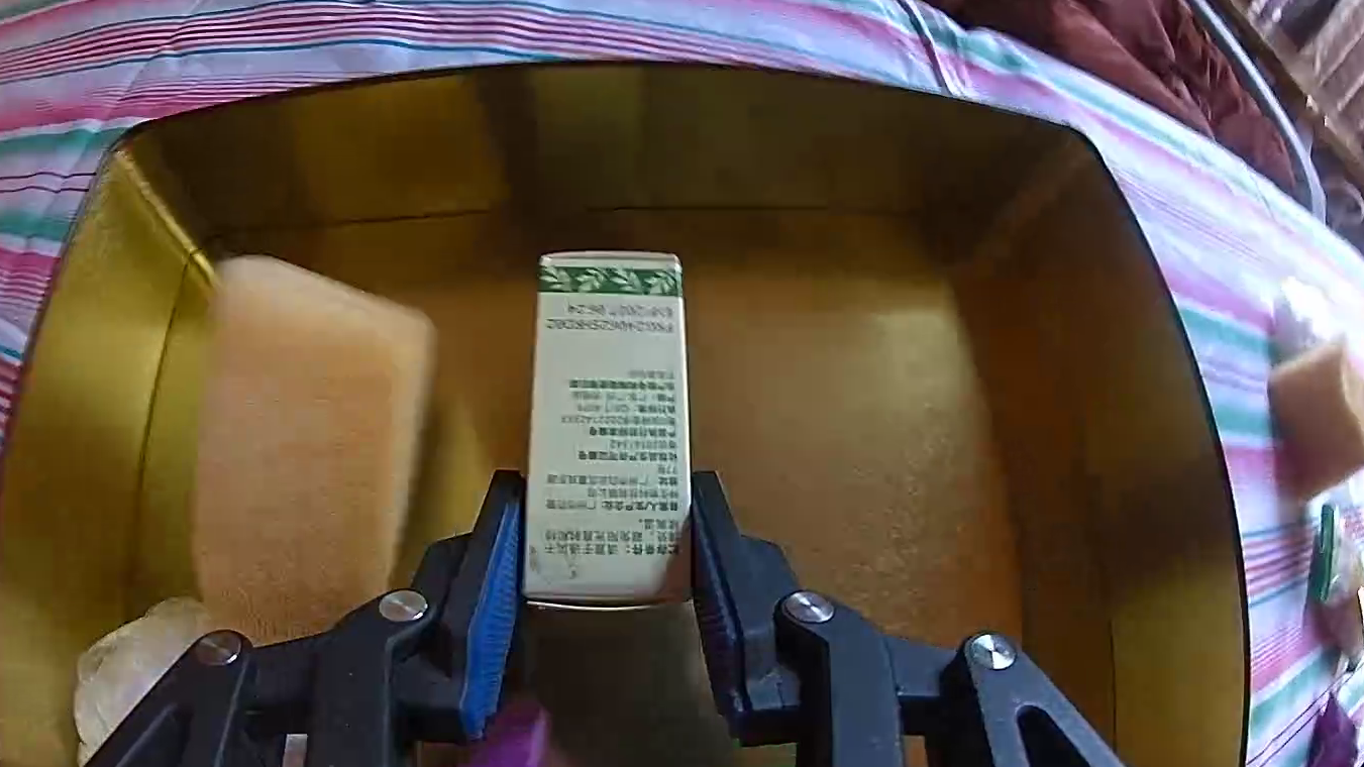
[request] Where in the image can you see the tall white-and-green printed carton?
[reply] (609, 417)
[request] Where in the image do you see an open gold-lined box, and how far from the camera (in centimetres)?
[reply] (1114, 326), 12.9 cm
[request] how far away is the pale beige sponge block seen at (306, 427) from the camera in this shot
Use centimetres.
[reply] 10.7 cm.
